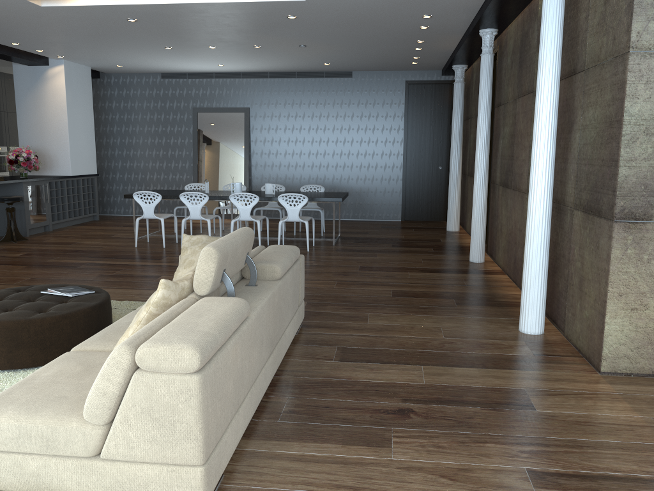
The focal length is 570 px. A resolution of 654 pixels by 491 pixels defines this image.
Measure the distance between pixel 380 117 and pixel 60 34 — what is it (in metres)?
5.97

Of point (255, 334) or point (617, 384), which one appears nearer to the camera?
point (255, 334)

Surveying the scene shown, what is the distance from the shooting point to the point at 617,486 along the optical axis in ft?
8.00

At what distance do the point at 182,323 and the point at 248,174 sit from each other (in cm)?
962

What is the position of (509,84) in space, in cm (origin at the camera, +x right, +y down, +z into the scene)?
(217, -192, 675)

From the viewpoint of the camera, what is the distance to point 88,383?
252cm

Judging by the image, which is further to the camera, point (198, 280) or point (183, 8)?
point (183, 8)

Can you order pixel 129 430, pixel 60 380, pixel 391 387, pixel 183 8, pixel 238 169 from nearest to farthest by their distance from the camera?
1. pixel 129 430
2. pixel 60 380
3. pixel 391 387
4. pixel 183 8
5. pixel 238 169

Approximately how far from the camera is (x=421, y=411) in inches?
123

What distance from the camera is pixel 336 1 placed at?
6070mm

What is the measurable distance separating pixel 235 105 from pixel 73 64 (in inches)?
122

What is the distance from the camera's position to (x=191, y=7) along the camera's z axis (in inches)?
250

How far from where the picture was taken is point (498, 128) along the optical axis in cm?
737

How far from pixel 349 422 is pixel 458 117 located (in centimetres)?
793

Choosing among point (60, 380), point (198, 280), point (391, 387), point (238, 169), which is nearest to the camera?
point (60, 380)

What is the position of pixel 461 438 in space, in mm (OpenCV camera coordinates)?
(673, 968, 2837)

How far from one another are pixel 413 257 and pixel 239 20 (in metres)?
3.76

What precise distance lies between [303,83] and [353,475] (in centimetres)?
998

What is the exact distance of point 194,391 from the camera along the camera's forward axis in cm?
212

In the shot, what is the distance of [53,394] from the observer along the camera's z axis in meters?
2.41

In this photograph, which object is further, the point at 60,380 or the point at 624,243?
the point at 624,243

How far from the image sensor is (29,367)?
363cm

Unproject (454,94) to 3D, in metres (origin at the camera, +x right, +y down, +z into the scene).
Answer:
(2.23, -2.64, 9.93)
